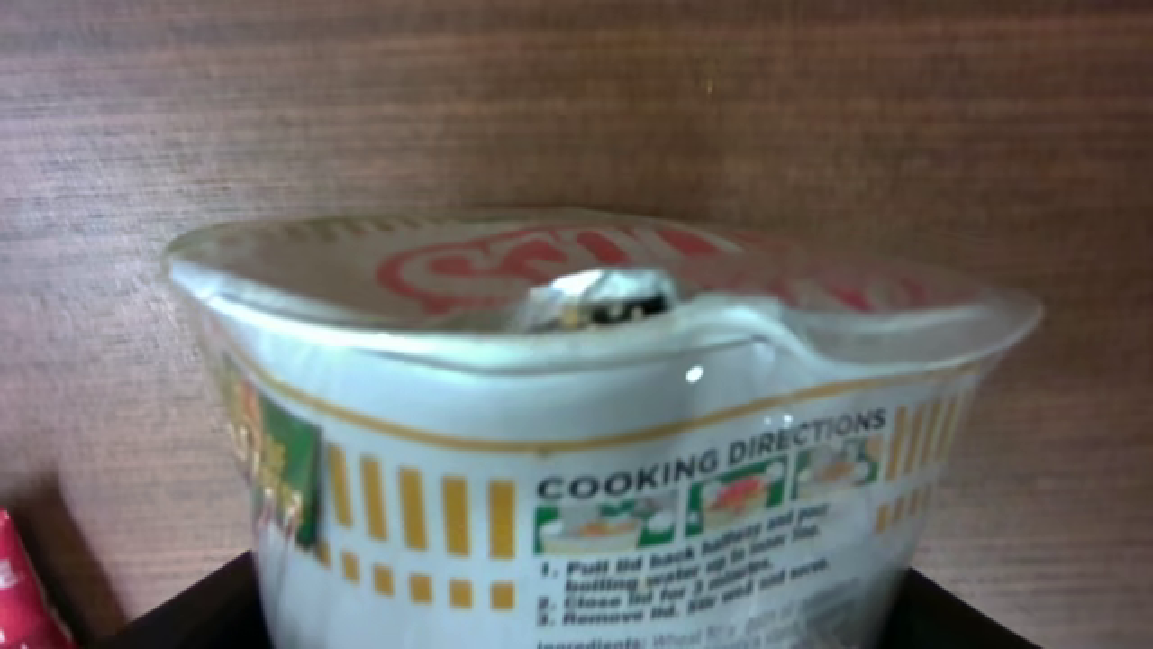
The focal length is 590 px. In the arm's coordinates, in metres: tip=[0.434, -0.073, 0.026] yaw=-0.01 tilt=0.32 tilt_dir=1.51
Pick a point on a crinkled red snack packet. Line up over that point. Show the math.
Crinkled red snack packet: pixel (29, 624)
Going straight down, the gripper lands at: (568, 461)
Offset right in the image ≈ -0.123 m
Offset up in the image ≈ -0.039 m
Image right, in the arm's axes = (cos(yaw), sin(yaw)) = (cos(-0.01), sin(-0.01)) = (1.000, -0.010)
Image up, in the arm's axes = (-sin(yaw), cos(yaw)) = (0.010, 1.000)
Move = offset right * image right + offset up * image up = -0.123 * (1.000, -0.010) + (-0.039) * (0.010, 1.000) = (-0.123, -0.038) m
Goal = tip + move = (0.434, -0.073) + (-0.123, -0.038) = (0.311, -0.111) m
Distance to move = sqrt((-0.123)^2 + (-0.038)^2) = 0.129 m
Already lined up (within 0.02 m)? 0.129 >= 0.02, so no
